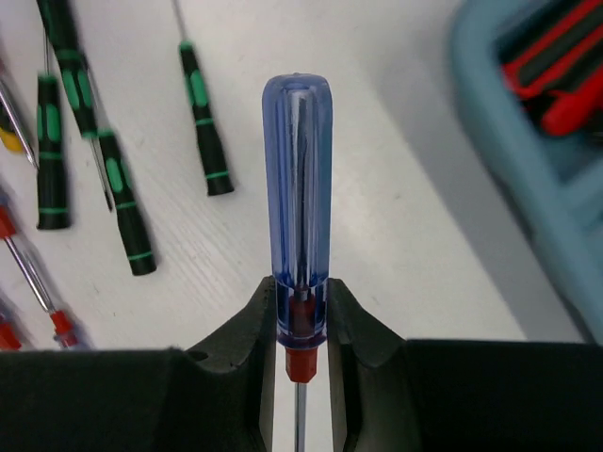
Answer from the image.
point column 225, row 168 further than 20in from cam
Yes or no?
no

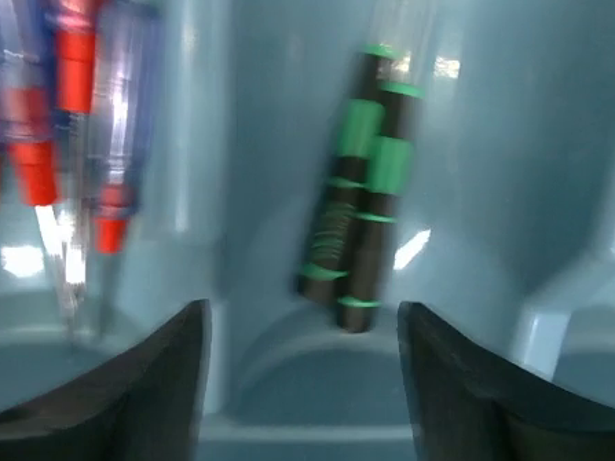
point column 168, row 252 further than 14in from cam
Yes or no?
no

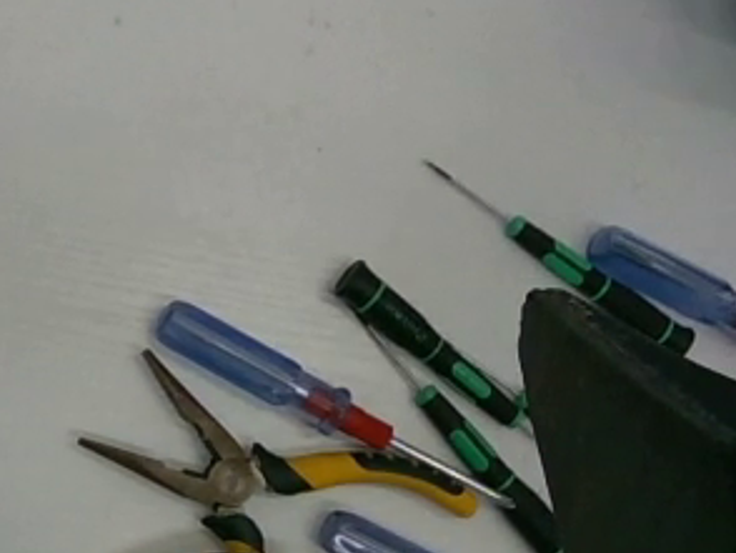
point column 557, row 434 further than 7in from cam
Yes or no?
no

